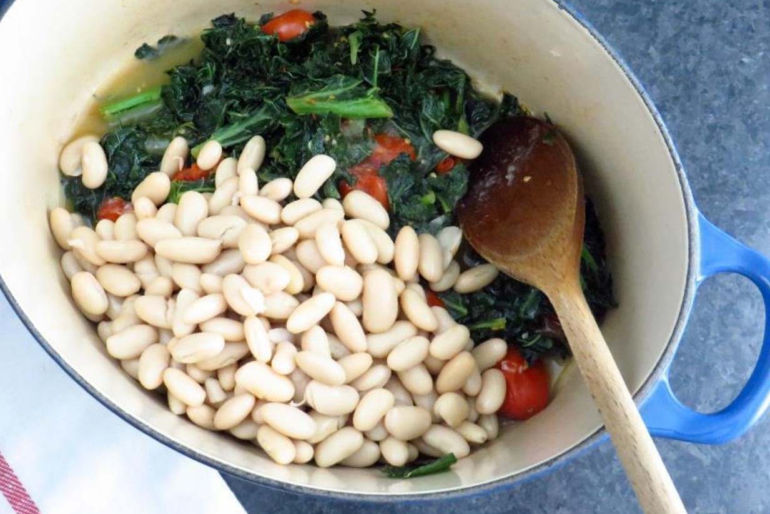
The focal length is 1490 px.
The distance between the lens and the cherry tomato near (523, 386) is 22.5 in.
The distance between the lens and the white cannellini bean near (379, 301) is 21.7 in.
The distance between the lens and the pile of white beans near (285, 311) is 21.6 in.
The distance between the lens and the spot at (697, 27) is 25.3 in.
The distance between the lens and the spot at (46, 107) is 23.3 in.
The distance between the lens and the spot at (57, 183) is 23.7 in.
